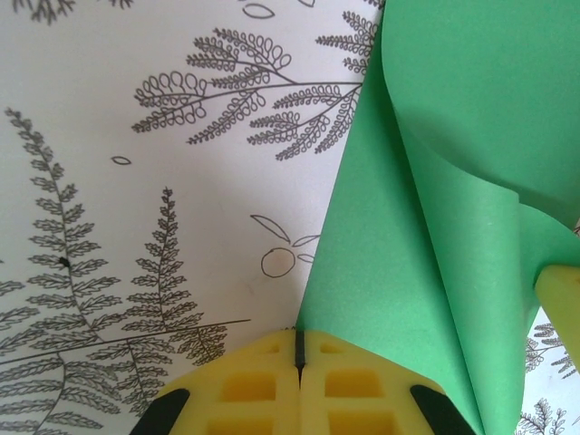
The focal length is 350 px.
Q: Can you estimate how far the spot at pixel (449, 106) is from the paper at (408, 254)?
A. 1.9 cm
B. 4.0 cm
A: B. 4.0 cm
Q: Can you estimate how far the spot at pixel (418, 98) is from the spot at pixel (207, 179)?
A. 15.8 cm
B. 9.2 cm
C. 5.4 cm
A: C. 5.4 cm
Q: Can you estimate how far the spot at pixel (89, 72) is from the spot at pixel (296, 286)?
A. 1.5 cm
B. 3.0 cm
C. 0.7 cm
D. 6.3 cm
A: D. 6.3 cm
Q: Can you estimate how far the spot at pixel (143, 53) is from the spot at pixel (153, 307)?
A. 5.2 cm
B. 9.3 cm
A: A. 5.2 cm
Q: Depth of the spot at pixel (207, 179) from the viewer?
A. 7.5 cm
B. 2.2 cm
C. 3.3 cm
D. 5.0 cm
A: A. 7.5 cm
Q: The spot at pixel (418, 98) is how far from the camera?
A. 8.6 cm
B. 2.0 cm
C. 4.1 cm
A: A. 8.6 cm
